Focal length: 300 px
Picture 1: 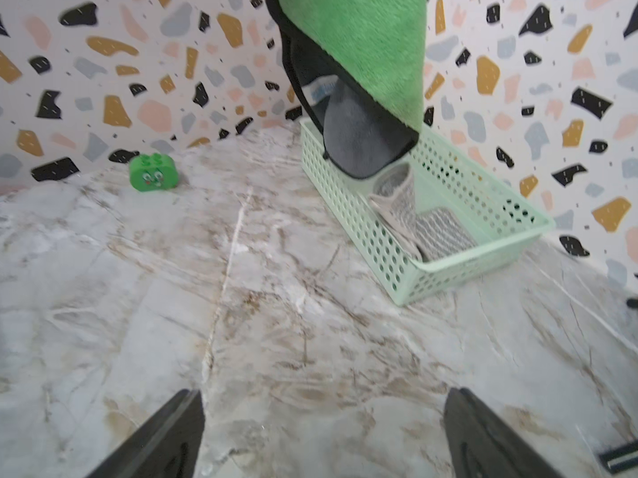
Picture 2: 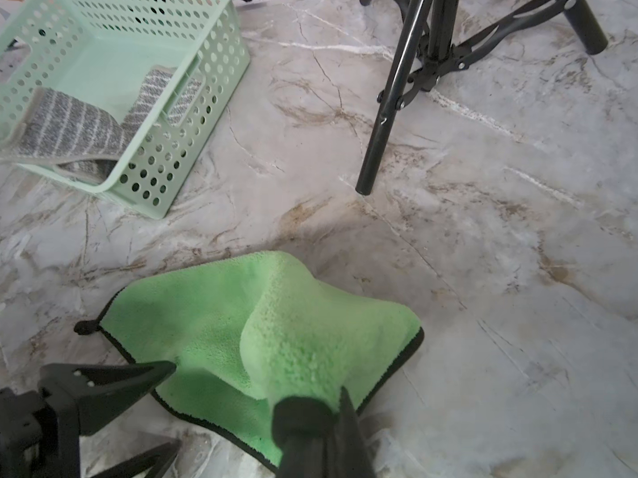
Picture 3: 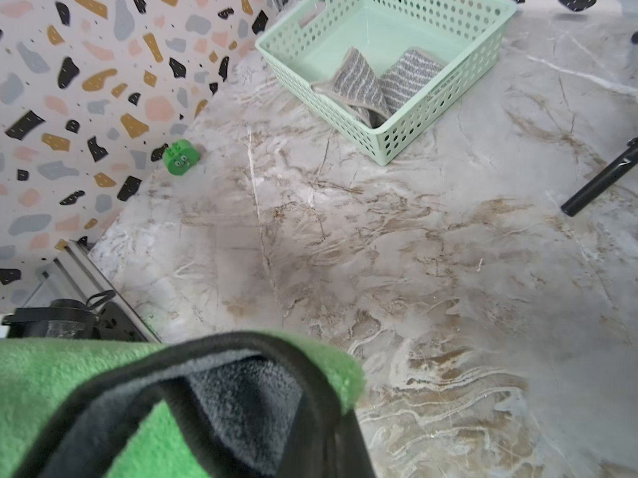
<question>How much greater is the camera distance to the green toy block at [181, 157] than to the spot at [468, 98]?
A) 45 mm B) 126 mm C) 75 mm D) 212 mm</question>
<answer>B</answer>
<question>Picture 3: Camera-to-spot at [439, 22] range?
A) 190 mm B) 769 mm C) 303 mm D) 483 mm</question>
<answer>D</answer>
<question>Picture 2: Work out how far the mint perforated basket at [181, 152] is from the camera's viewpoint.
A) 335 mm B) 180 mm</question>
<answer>A</answer>
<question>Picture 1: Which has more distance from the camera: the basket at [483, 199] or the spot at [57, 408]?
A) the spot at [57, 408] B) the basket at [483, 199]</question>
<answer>B</answer>
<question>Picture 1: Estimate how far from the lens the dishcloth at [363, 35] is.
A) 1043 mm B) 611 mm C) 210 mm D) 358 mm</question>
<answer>C</answer>
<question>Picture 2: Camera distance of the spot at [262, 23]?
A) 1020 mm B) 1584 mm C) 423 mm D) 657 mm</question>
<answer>C</answer>
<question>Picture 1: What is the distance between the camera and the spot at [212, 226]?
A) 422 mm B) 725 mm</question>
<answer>A</answer>
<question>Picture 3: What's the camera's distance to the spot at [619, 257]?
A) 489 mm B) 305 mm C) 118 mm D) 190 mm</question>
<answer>B</answer>
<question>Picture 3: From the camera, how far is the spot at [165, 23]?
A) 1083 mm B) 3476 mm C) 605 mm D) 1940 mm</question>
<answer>C</answer>
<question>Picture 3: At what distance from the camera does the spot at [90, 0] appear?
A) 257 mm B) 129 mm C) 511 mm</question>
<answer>C</answer>
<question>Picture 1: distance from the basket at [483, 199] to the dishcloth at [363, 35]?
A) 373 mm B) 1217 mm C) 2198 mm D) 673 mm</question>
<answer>A</answer>
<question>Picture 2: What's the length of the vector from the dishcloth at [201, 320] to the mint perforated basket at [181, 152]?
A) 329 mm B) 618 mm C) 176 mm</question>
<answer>C</answer>
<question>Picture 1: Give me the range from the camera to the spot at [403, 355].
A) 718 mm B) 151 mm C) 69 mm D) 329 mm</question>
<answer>D</answer>
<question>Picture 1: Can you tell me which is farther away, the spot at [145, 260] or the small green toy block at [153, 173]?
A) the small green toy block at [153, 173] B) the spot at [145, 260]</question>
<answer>A</answer>
